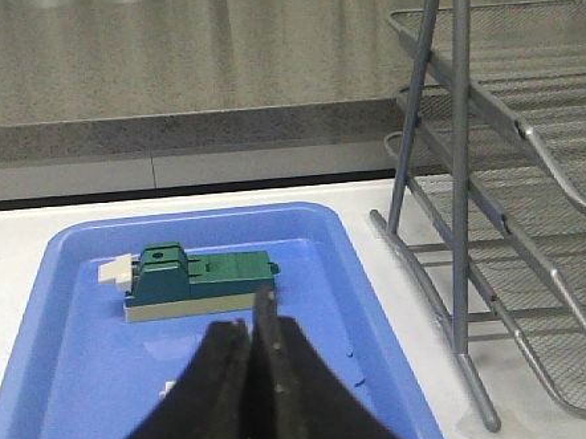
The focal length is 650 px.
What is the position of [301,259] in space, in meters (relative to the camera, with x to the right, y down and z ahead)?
(0.008, 0.036, 0.590)

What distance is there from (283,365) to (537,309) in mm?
437

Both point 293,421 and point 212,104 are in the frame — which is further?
point 212,104

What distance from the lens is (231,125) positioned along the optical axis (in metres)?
0.679

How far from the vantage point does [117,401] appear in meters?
0.439

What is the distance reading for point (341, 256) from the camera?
1.786 feet

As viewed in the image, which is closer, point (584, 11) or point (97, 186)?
point (584, 11)

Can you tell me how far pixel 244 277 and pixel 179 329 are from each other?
0.065 meters

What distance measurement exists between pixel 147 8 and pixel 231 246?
71.2 centimetres

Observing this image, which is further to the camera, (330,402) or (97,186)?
(97,186)

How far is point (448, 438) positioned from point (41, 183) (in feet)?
1.594

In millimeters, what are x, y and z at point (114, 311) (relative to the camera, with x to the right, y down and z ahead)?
(-146, 75, 526)

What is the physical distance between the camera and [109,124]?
65.7 cm

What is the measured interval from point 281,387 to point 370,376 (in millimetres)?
371

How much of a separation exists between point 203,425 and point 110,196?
2.146ft

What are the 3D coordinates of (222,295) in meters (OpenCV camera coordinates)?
(-0.056, 0.060, 0.515)

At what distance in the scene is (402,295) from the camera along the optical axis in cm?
54.8

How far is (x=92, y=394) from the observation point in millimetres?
445

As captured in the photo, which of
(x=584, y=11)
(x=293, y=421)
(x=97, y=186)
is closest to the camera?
(x=293, y=421)

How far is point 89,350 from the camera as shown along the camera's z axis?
19.01 inches

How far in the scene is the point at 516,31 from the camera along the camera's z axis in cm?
62.7

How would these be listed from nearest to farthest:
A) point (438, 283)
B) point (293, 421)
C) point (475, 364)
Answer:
point (293, 421) < point (475, 364) < point (438, 283)

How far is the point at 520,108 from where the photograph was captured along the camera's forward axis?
0.494 meters
